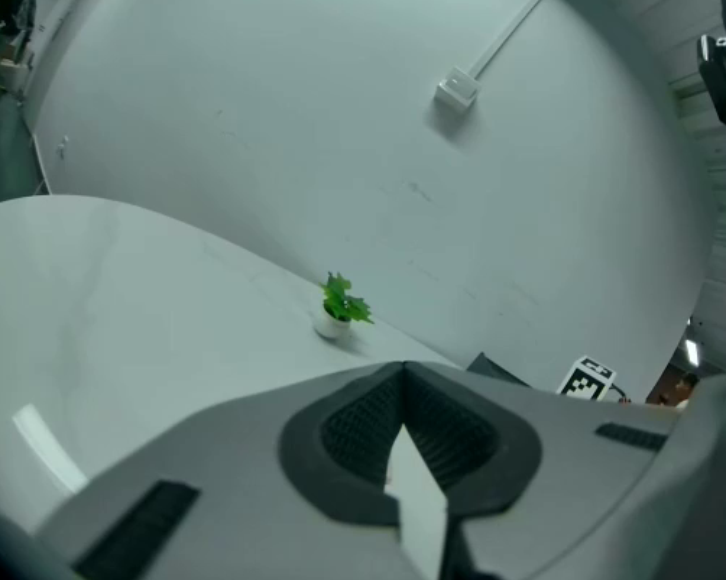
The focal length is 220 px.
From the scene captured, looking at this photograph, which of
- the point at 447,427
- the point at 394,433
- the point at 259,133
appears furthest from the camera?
the point at 259,133

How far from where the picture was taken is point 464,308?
53.1 cm

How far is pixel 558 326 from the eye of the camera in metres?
0.528

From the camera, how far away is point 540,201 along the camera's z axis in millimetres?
428

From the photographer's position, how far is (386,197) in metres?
0.466

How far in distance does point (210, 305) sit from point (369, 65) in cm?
60.7

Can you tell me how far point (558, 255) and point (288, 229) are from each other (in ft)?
2.417

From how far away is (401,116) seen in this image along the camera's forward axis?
1.331 ft

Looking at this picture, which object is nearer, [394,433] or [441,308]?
[394,433]

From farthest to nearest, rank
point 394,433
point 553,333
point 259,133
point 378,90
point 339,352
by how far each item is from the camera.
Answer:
point 553,333 > point 259,133 > point 378,90 > point 339,352 > point 394,433

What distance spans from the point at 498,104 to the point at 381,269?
0.532 meters

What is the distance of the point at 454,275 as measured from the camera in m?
0.508

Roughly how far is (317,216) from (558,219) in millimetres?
651

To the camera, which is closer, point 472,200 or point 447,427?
point 447,427

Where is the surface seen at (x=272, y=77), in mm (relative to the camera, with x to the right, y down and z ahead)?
(-260, -528, 396)

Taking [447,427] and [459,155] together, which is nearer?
[447,427]

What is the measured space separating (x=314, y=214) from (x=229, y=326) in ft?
1.054

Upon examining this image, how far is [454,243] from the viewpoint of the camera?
48.5cm

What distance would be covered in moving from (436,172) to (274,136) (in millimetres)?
405

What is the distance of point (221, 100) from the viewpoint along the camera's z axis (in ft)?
1.383

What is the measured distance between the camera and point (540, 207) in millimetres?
433

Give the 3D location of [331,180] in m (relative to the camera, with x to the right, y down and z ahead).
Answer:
(-0.078, -0.250, 0.464)

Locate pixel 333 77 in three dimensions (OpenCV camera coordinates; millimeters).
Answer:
(-95, -508, 388)
